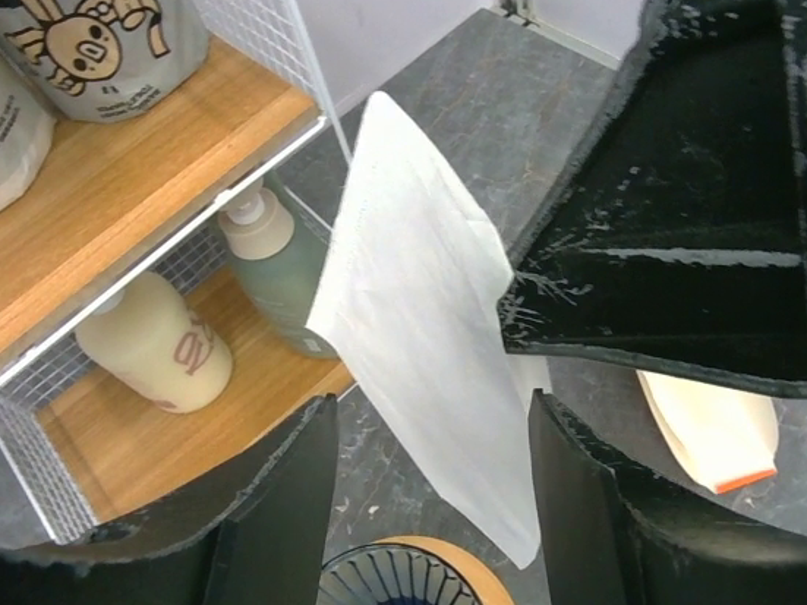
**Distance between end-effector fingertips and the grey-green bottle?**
12.2 inches

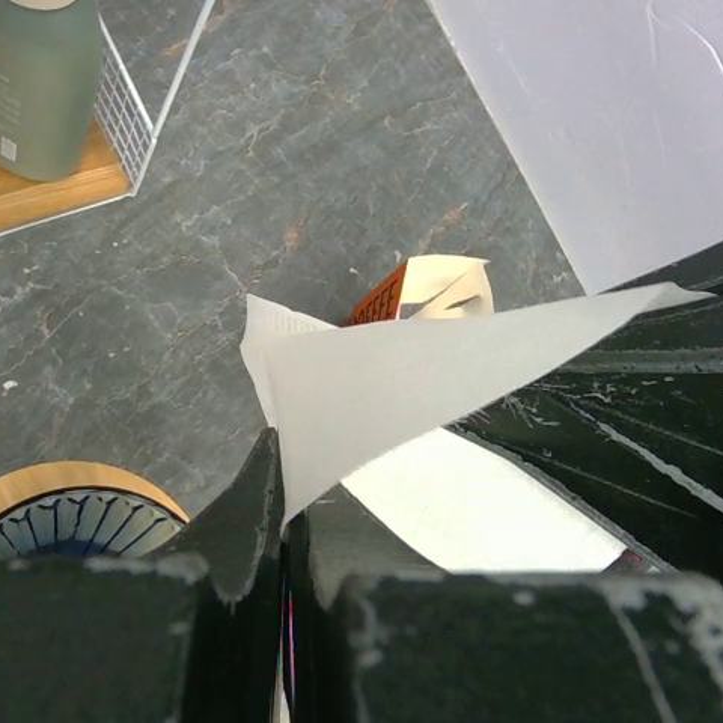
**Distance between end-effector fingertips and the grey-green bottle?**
10.4 inches

